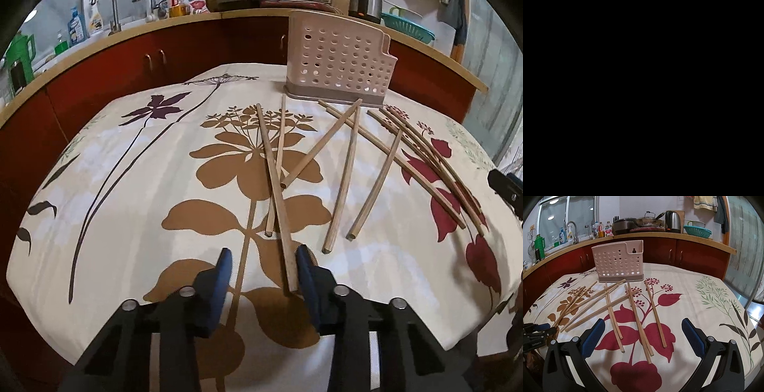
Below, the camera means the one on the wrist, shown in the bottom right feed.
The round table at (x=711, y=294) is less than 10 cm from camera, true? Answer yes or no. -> no
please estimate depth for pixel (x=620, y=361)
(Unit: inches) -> I'd estimate 4.9 in.
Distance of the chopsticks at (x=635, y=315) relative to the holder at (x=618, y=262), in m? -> About 0.196 m.
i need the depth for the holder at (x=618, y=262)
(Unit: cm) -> Looks like 30.2 cm.
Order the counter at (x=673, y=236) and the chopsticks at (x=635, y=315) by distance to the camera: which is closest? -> That would be the chopsticks.
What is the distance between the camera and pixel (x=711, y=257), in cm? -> 44.5 cm.
